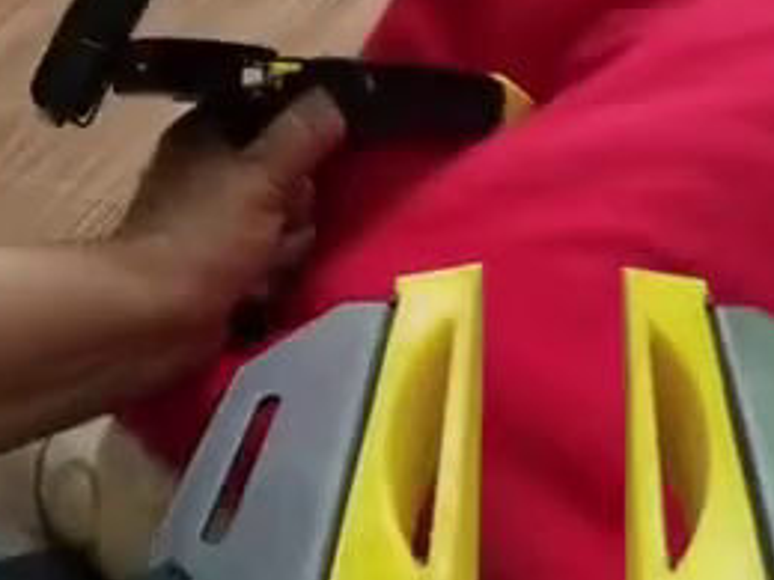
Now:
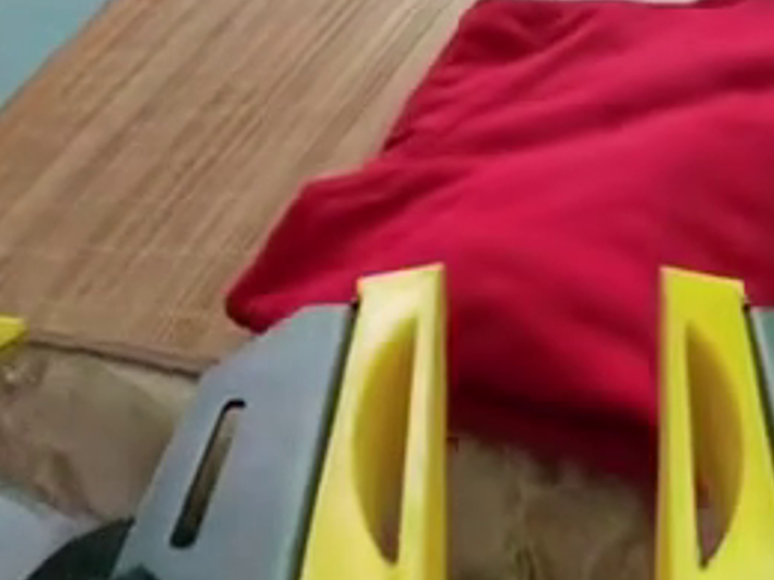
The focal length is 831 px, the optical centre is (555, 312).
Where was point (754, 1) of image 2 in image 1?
out of view
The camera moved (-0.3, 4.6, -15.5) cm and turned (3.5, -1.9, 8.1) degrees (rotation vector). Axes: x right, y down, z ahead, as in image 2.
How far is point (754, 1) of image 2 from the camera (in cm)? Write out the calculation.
Match in image 1: out of view, so can't triangulate
Depth by eye ≈ 55.5 cm
